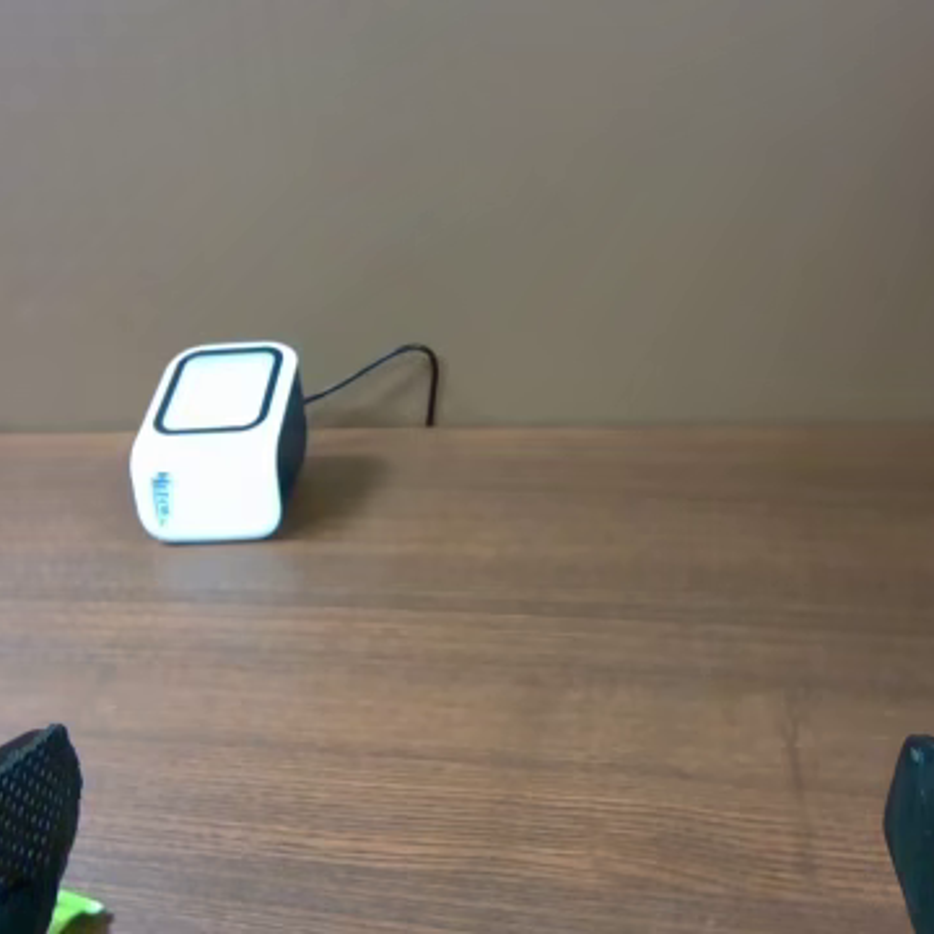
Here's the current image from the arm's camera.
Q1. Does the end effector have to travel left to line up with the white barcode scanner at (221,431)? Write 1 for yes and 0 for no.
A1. 1

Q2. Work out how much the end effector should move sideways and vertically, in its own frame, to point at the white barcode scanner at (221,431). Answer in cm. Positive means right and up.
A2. -15.6, -11.7

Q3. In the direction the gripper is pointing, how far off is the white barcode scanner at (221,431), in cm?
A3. 38.6

